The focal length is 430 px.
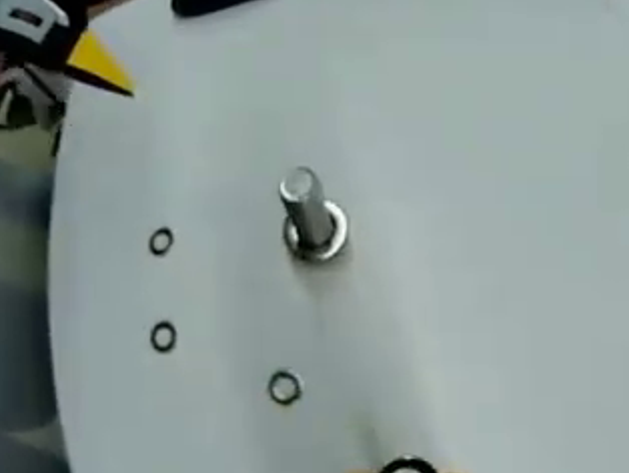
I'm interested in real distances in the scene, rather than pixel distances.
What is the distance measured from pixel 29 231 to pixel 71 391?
146 millimetres

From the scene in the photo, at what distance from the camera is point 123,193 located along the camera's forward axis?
294mm

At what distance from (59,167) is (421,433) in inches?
13.81

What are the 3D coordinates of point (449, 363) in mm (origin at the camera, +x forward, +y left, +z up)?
(209, -71, -67)

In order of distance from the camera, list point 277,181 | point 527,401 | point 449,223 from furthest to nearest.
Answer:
point 277,181, point 449,223, point 527,401

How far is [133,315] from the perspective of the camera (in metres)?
0.252

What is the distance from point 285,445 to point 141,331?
114mm

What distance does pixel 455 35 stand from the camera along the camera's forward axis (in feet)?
1.012

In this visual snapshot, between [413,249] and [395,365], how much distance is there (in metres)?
0.067

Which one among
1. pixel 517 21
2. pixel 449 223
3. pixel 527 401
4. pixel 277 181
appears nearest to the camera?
pixel 527 401

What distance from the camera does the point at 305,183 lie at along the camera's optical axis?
189 mm

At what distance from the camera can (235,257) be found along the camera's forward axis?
0.255 meters

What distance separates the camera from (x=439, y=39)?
1.011 ft

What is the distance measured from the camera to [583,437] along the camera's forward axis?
0.177 meters

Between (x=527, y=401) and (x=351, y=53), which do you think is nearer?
(x=527, y=401)

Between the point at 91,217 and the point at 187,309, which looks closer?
the point at 187,309

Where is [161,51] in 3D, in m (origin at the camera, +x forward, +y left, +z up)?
(0.359, 0.150, 0.176)

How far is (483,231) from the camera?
0.773ft

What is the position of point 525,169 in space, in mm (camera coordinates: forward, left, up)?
(249, -134, 47)

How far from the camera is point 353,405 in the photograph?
0.209 metres

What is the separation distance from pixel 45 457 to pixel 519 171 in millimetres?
378

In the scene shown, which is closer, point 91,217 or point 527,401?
point 527,401

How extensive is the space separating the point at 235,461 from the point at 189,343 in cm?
7.3
